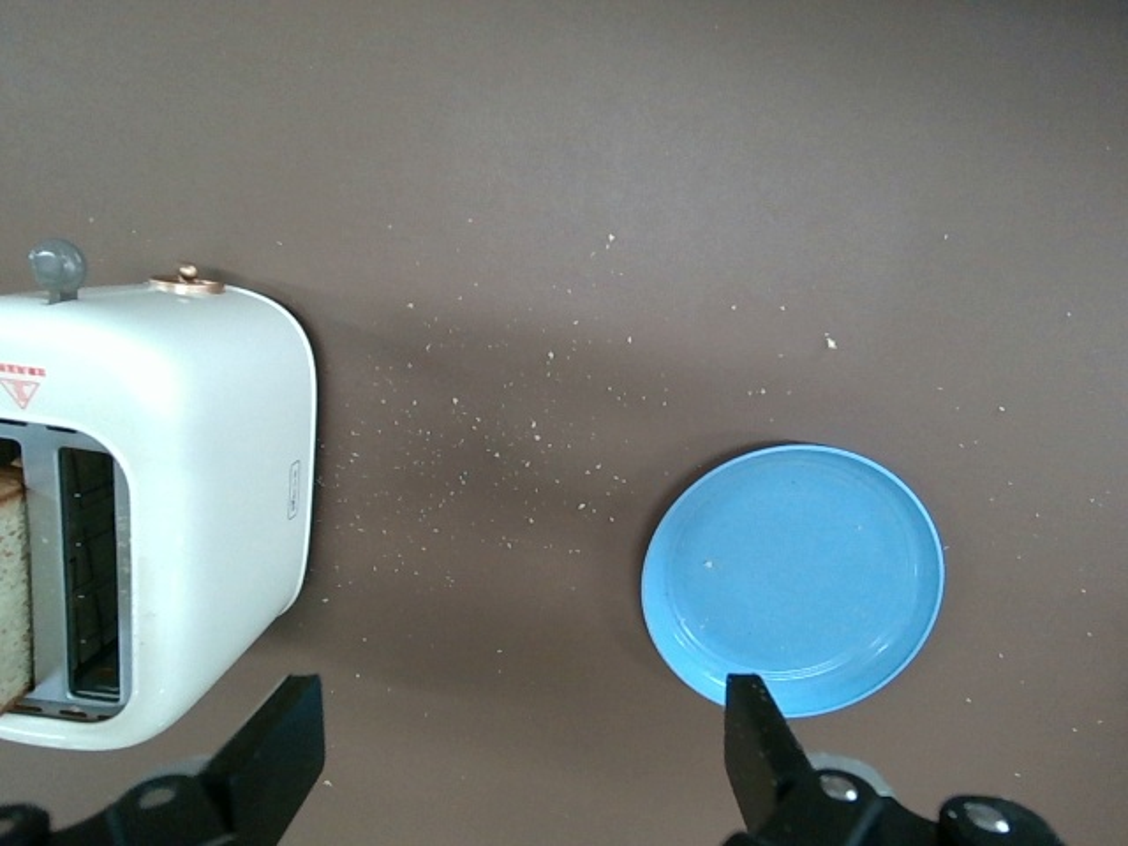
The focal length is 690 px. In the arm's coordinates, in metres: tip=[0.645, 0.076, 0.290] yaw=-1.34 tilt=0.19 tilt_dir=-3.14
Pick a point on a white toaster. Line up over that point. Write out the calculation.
White toaster: at (148, 527)
Where the gripper would land: (573, 405)
Gap right in the picture: about -0.184 m
Gap up in the picture: about -0.015 m
Picture right, in the arm's axes = (cos(yaw), sin(yaw)) = (cos(-1.34), sin(-1.34)) = (0.229, -0.973)
Picture up, in the arm's axes = (-sin(yaw), cos(yaw)) = (0.973, 0.229)
Move = gap right * picture right + gap up * picture up = -0.184 * (0.229, -0.973) + (-0.015) * (0.973, 0.229) = (-0.057, 0.176) m
New position = tip + move = (0.645, 0.076) + (-0.057, 0.176) = (0.588, 0.252) m
Distance to move = sqrt((-0.057)^2 + 0.176^2) = 0.185 m
Lined up to begin with (within 0.02 m)? 0.185 >= 0.02, so no
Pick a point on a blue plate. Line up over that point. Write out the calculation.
Blue plate: at (794, 578)
Where the gripper would land: (573, 405)
Gap right in the picture: about 0.150 m
Gap up in the picture: about -0.122 m
Picture right, in the arm's axes = (cos(yaw), sin(yaw)) = (cos(-1.34), sin(-1.34)) = (0.229, -0.973)
Picture up, in the arm's axes = (-sin(yaw), cos(yaw)) = (0.973, 0.229)
Move = gap right * picture right + gap up * picture up = 0.150 * (0.229, -0.973) + (-0.122) * (0.973, 0.229) = (-0.084, -0.174) m
New position = tip + move = (0.645, 0.076) + (-0.084, -0.174) = (0.561, -0.098) m
Distance to move = sqrt((-0.084)^2 + (-0.174)^2) = 0.193 m
Lined up to begin with (within 0.02 m)? 0.193 >= 0.02, so no
